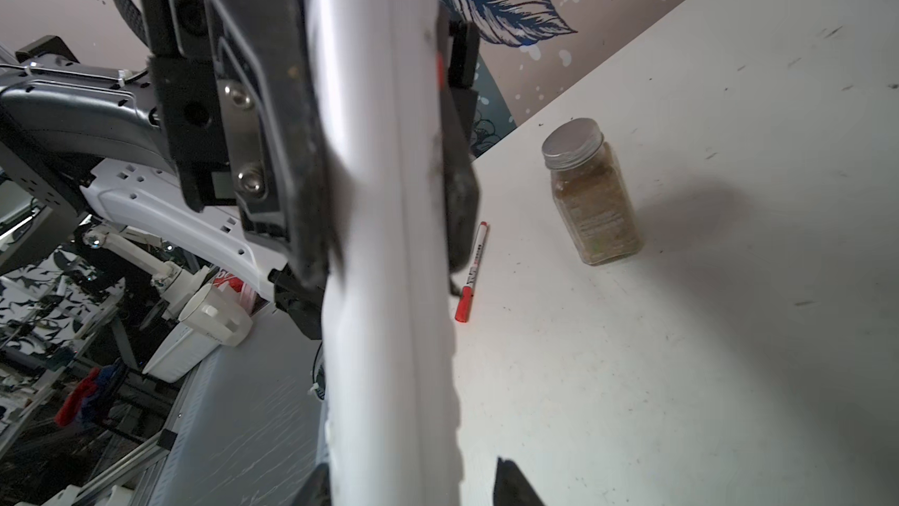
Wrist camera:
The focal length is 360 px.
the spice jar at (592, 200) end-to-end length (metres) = 0.12
